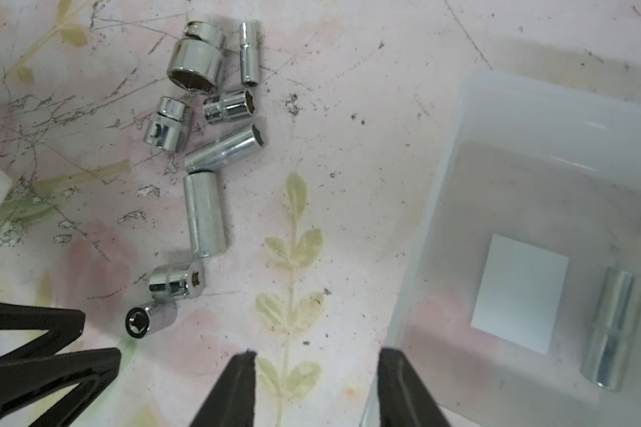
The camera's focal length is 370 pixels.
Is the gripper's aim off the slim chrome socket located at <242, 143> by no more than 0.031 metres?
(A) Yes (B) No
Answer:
(B)
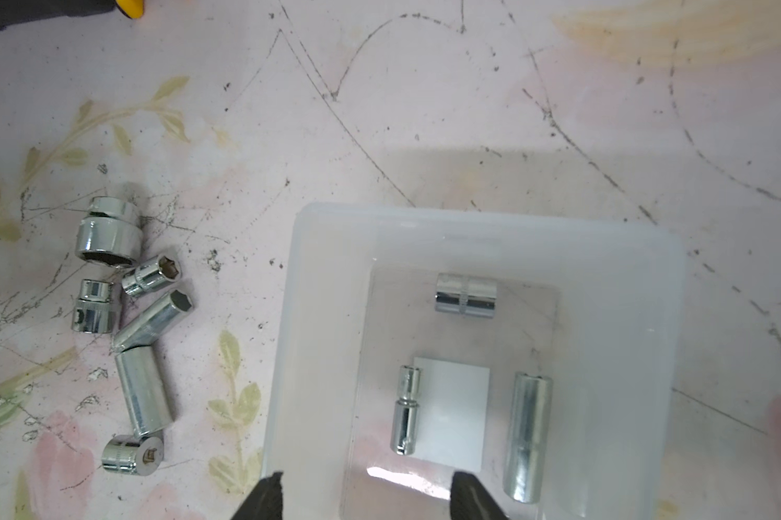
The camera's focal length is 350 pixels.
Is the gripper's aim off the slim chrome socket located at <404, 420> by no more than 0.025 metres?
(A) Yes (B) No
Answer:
(B)
